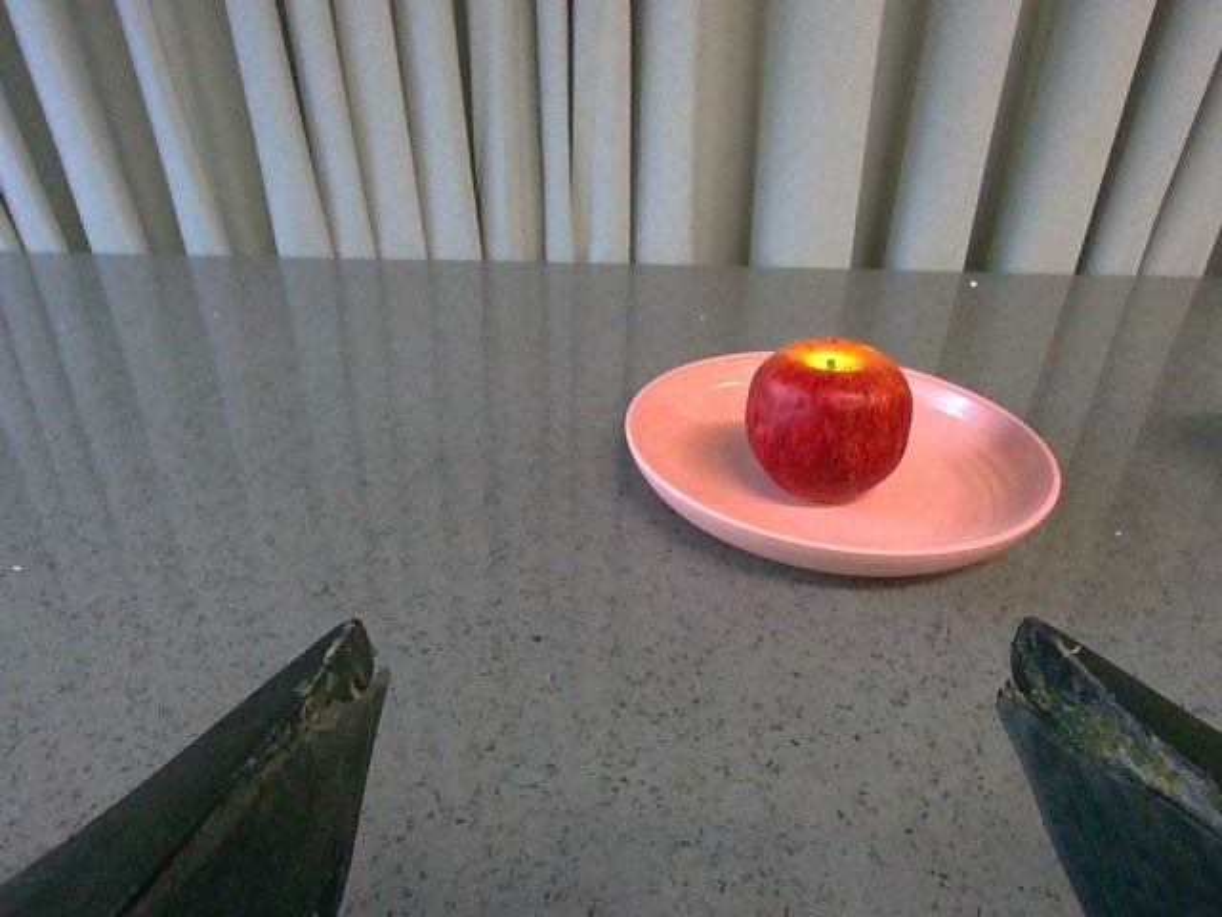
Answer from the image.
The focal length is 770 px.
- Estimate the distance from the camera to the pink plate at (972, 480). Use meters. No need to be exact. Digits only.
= 0.36
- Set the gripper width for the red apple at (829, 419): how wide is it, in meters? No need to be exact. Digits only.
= 0.07
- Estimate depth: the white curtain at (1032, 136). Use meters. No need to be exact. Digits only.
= 0.67
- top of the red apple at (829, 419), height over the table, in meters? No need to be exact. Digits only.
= 0.07
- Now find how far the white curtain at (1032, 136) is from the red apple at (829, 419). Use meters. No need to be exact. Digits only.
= 0.53
